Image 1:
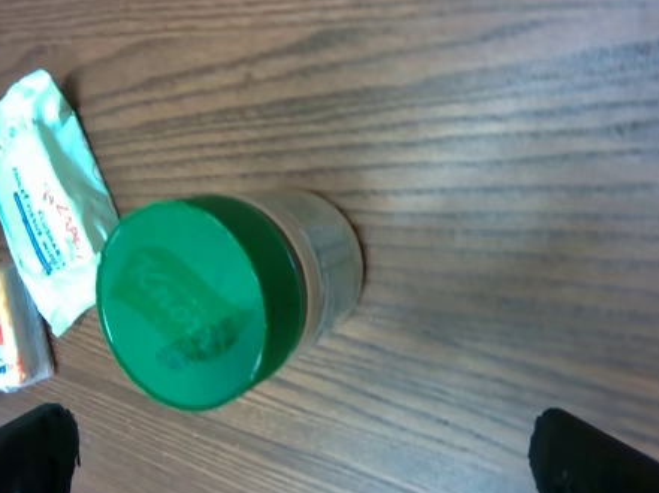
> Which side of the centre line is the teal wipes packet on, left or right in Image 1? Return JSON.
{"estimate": "left"}
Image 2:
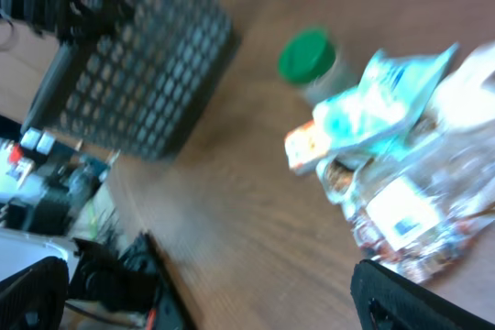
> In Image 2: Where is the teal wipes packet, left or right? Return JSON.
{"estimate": "right"}
